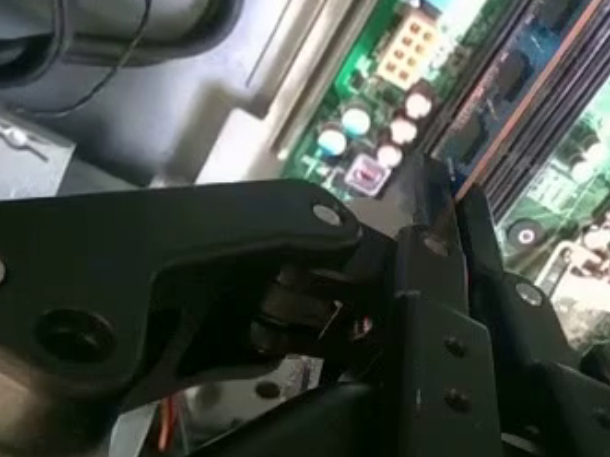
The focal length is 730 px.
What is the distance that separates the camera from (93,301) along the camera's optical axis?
0.253 feet

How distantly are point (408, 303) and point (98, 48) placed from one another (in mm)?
151

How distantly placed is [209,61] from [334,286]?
13.8cm

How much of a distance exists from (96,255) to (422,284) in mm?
49

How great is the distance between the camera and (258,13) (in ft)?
0.73

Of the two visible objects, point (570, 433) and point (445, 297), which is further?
point (445, 297)

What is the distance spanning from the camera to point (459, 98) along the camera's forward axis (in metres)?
0.21

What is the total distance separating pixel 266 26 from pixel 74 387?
6.78 inches

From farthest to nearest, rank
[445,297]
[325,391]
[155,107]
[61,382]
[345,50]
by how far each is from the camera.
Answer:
[155,107]
[345,50]
[445,297]
[325,391]
[61,382]

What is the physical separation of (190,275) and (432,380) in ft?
0.11

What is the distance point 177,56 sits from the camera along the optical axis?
0.734ft

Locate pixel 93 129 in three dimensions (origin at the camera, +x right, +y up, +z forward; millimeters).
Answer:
(-67, 32, 246)

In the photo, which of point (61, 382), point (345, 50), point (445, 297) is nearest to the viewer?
point (61, 382)

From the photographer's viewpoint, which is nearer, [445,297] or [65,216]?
[65,216]

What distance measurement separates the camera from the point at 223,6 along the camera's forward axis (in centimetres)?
21.6

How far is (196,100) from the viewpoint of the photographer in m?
0.24

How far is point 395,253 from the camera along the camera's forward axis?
4.68 inches

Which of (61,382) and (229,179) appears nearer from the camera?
(61,382)

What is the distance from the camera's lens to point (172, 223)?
95 millimetres

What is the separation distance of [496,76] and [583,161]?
4.2cm

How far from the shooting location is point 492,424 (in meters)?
0.08

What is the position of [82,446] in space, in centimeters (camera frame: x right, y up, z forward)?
(-2.1, -2.1, 7.2)

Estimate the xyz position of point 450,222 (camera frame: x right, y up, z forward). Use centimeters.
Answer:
(2.8, 0.1, 13.6)
